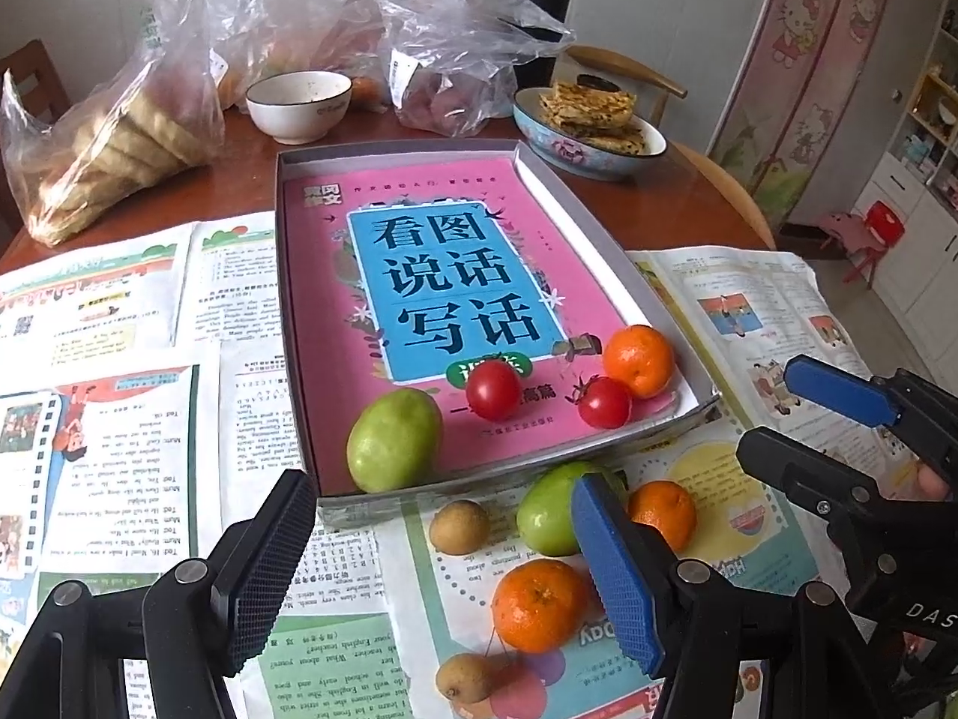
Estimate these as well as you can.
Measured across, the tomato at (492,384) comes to 2.8 centimeters.
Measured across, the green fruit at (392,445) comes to 3.9 centimeters.
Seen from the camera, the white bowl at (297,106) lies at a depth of 37.3 centimeters.
